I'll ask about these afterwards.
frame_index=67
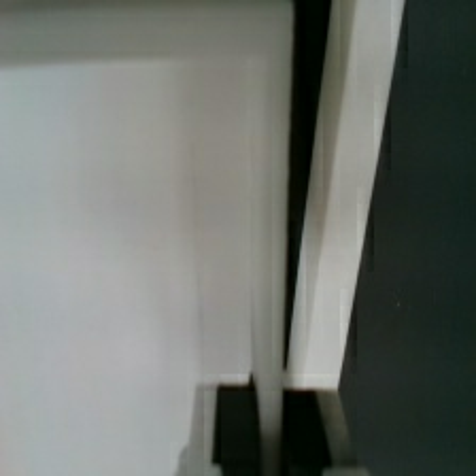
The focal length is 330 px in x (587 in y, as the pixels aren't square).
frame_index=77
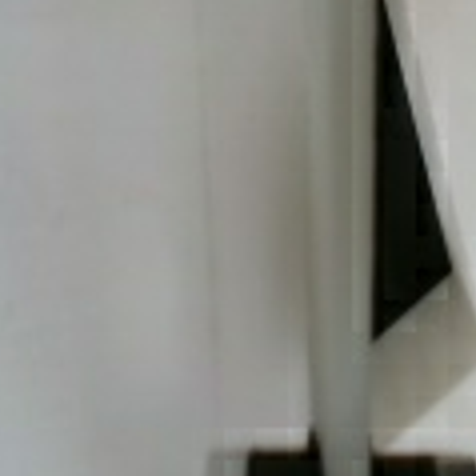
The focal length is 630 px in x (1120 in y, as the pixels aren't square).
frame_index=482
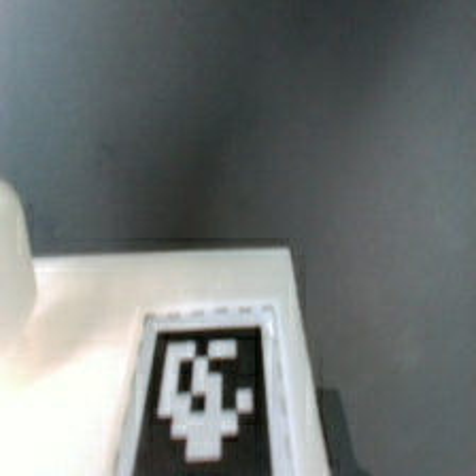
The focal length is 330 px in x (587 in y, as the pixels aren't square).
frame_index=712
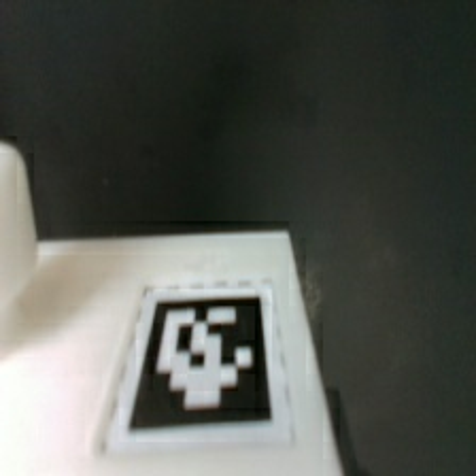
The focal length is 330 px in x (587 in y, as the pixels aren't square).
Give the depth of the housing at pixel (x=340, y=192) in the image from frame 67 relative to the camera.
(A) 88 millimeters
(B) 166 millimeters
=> (B)
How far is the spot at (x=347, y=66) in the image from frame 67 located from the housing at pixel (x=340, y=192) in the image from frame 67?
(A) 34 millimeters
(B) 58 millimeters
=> (A)
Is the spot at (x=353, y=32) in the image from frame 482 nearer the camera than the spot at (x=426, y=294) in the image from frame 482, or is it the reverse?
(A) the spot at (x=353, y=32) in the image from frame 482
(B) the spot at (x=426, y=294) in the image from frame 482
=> (A)
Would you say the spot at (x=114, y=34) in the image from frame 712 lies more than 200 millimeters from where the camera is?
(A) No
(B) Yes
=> (A)
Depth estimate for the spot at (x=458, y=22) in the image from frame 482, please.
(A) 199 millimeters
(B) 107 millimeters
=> (B)
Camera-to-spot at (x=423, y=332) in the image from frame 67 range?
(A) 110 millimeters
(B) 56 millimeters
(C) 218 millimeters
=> (C)
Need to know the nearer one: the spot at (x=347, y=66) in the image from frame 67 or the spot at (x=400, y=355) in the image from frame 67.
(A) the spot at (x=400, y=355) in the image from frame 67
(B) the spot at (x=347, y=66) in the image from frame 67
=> (B)
